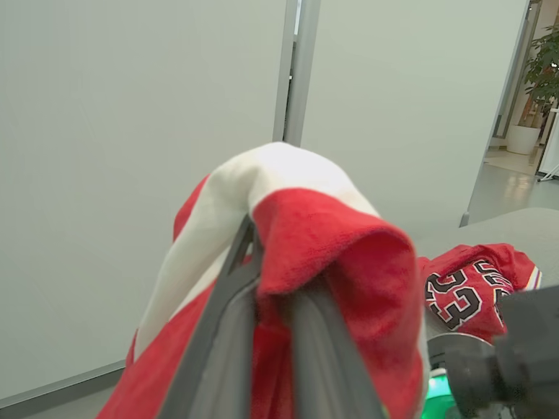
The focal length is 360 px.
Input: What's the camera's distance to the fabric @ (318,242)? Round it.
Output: The depth is 7 centimetres.
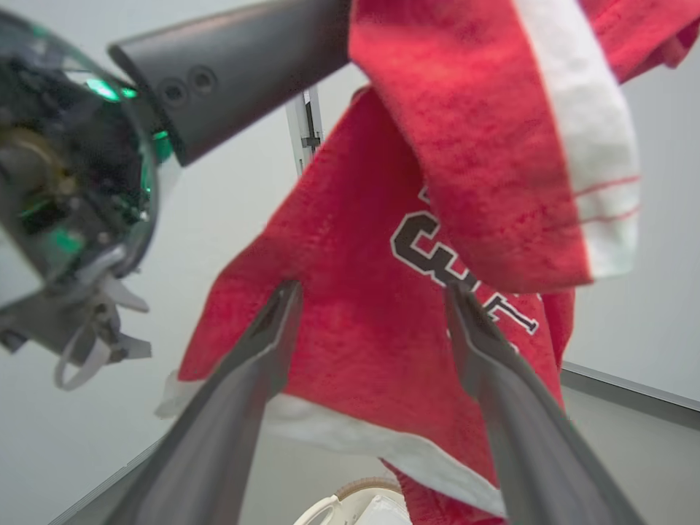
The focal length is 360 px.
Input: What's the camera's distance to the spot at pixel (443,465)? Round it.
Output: The depth is 14 centimetres.
